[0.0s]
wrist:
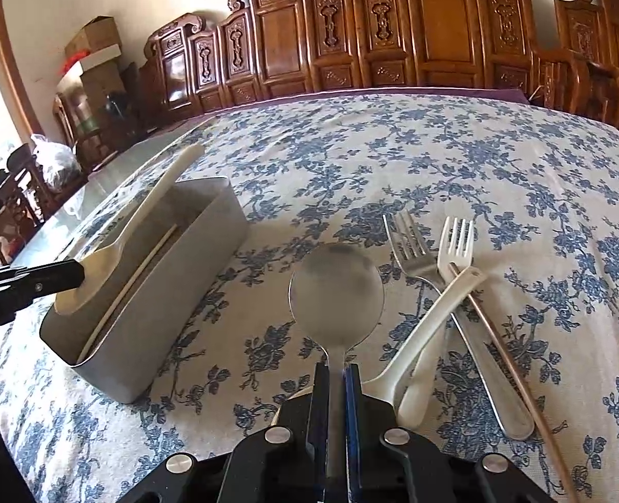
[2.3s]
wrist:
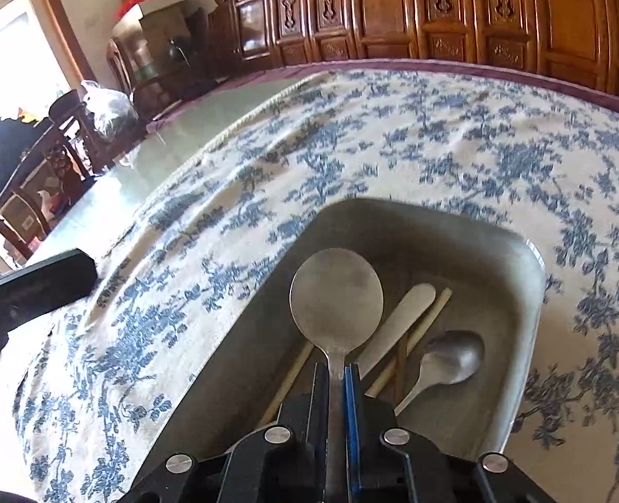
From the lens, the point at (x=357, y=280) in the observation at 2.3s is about 14.2 centimetres away.
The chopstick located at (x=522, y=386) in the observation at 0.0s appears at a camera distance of 12.8 centimetres.
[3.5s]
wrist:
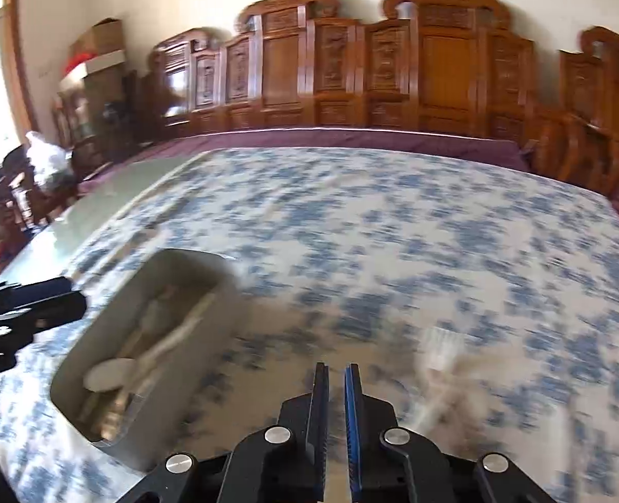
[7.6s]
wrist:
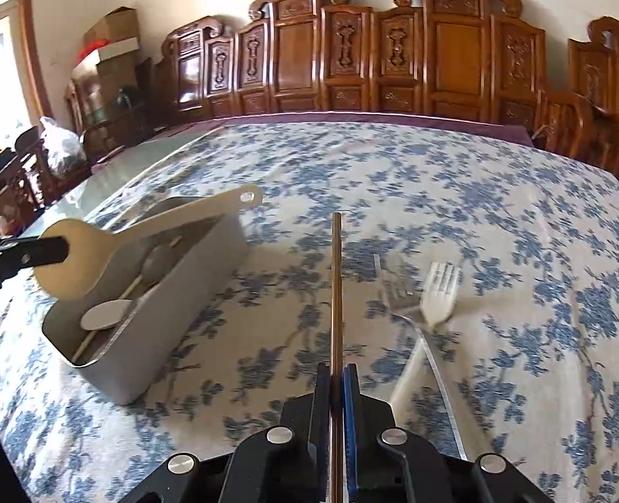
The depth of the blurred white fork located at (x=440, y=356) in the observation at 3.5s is 23.8 centimetres.
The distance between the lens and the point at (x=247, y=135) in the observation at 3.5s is 134.3 centimetres.
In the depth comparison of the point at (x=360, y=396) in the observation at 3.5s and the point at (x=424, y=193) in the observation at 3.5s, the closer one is the point at (x=360, y=396) in the observation at 3.5s.
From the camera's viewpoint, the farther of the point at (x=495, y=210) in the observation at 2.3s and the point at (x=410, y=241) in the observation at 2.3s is the point at (x=495, y=210) in the observation at 2.3s.
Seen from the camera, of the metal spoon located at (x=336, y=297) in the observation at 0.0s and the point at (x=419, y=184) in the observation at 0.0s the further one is the point at (x=419, y=184) in the observation at 0.0s.
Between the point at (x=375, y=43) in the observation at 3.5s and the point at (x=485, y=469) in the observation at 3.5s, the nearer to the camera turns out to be the point at (x=485, y=469) in the observation at 3.5s.
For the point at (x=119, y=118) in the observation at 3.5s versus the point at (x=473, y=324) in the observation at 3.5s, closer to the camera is the point at (x=473, y=324) in the observation at 3.5s.
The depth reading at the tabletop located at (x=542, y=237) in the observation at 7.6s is 28.0 centimetres.
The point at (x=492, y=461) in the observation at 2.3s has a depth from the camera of 5.6 centimetres.
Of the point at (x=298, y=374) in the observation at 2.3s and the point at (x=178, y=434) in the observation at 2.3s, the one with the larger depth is the point at (x=298, y=374) in the observation at 2.3s.
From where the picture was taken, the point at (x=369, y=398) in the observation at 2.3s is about 9.4 centimetres away.
